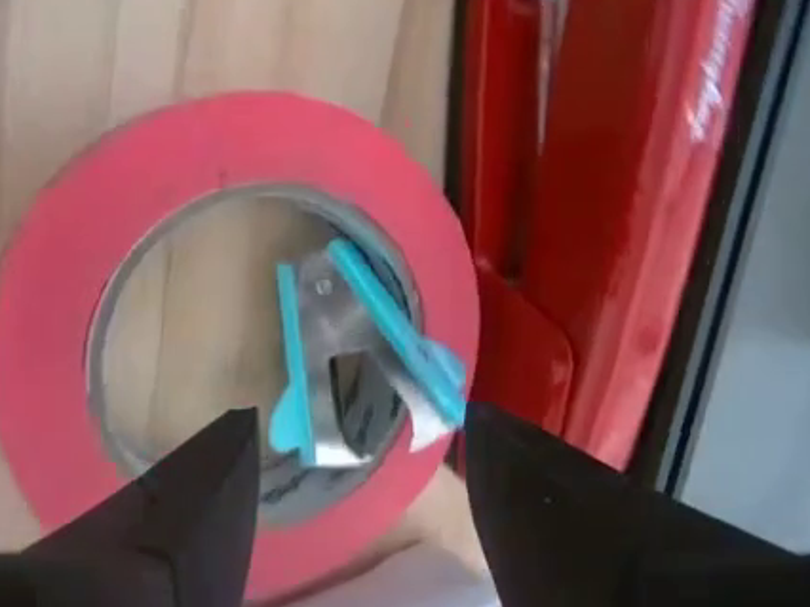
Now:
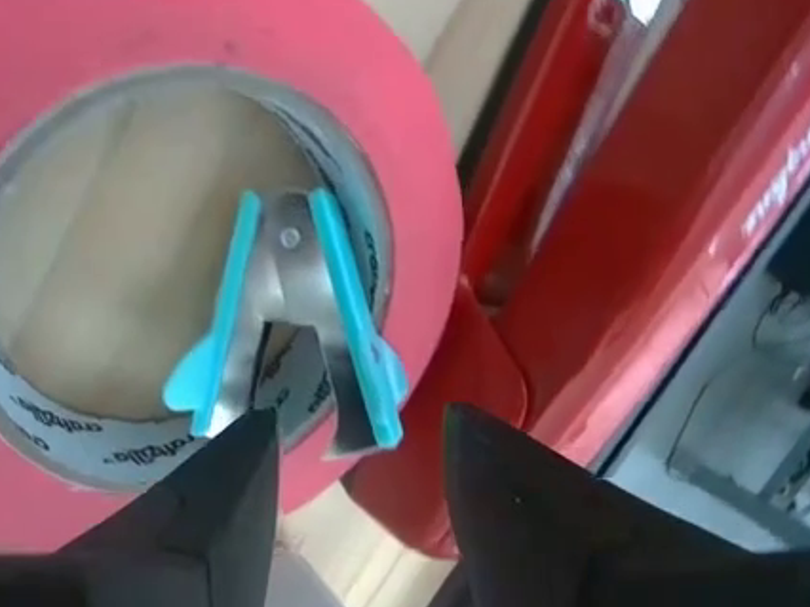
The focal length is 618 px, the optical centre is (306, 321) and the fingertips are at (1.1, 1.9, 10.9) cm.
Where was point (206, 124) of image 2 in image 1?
[231, 229]
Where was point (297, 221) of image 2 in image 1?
[325, 272]
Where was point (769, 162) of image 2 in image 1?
[691, 77]
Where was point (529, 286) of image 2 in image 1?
[539, 249]
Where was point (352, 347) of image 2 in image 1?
[402, 355]
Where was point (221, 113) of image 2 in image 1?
[239, 216]
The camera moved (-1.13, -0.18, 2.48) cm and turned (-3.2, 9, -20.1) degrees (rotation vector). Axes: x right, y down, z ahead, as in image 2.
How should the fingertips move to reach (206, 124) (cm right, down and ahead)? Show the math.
Match in image 1: (231, 229)
Lens distortion: small
With the camera's turn undone = (231, 229) rotated by (3.2, -9, 20.1) degrees = (175, 153)
Disparity in x = 175 - 206 = -31 px
Pixels from centre = 175 - 306 = -131 px
Depth = (focal length * move right - pixels from centre * move ahead) / disparity = (618 * (-1.13) - (-131) * 2.48) / (-31) = (-698.34 - (-324.88)) / (-31) = -373.46 / (-31) = 12.0 cm
Right of the camera = (x - centre x) * depth / focal length = (206 - 306) * 12.0 / 618 = -1.9 cm
Down from the camera = (y - centre y) * depth / focal length = (124 - 321) * 12.0 / 618 = -3.8 cm
Offset = (right, down, depth) - fingertips = (-1.9, -3.8, 12.0) - (1.1, 1.9, 10.9) = (-3.0, -5.7, 1.1) cm
Would closing now pinch that exact spot? no
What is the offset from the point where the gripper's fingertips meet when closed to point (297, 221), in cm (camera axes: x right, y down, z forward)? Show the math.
Match in image 1: (325, 272)
Lens distortion: small
With the camera's turn undone = (325, 272) rotated by (3.2, -9, 20.1) degrees = (251, 230)
Disparity in x = 251 - 297 = -46 px
Pixels from centre = 251 - 306 = -55 px
Depth = (focal length * move right - pixels from centre * move ahead) / disparity = (618 * (-1.13) - (-55) * 2.48) / (-46) = (-698.34 - (-136.4)) / (-46) = -561.94 / (-46) = 12.2 cm
Right of the camera = (x - centre x) * depth / focal length = (297 - 306) * 12.2 / 618 = -0.2 cm
Down from the camera = (y - centre y) * depth / focal length = (221 - 321) * 12.2 / 618 = -2.0 cm
Offset = (right, down, depth) - fingertips = (-0.2, -2.0, 12.2) - (1.1, 1.9, 10.9) = (-1.3, -3.9, 1.3) cm
Would closing now pinch that exact spot? no
